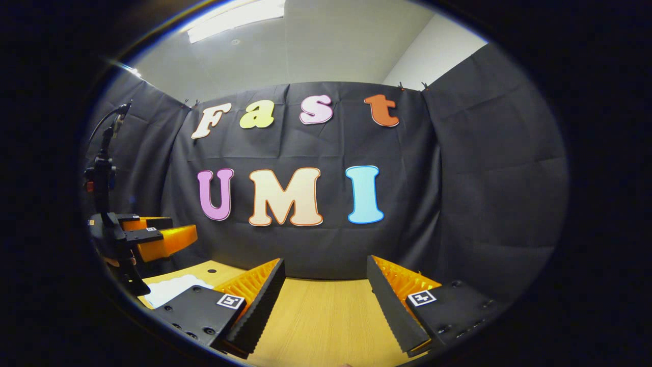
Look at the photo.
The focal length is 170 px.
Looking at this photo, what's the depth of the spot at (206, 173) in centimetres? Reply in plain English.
The distance from the camera to the spot at (206, 173) is 73.0 cm.

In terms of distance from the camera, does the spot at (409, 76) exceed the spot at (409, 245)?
Yes

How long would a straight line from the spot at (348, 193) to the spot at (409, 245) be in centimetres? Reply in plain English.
The spot at (348, 193) and the spot at (409, 245) are 45.6 cm apart.

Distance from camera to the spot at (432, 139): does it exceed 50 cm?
Yes

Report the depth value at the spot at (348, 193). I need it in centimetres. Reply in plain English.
From the viewpoint of this photo, the spot at (348, 193) is 74.1 cm away.

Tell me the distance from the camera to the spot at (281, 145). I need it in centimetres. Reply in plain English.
In camera coordinates, the spot at (281, 145) has a depth of 77.9 cm.

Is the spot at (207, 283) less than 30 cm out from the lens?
No

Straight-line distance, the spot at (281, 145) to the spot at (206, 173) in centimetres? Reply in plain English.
A string stretched from the spot at (281, 145) to the spot at (206, 173) would measure 47.0 cm.

